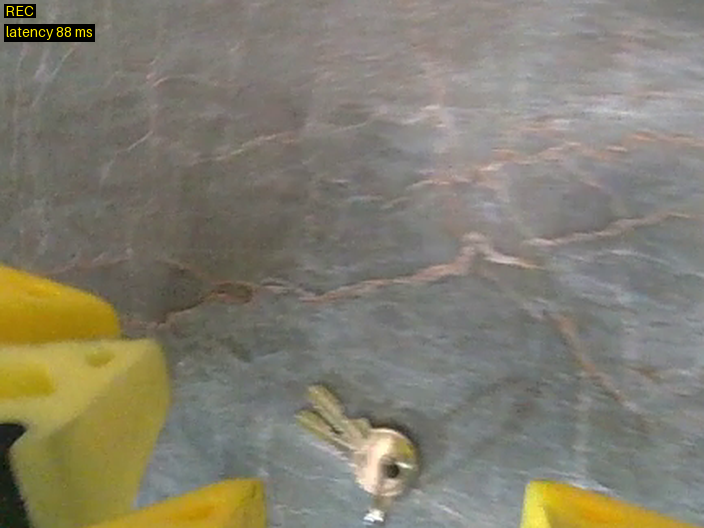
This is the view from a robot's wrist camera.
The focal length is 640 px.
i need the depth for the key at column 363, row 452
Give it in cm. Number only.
14.5
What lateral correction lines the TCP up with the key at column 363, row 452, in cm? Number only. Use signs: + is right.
-0.7
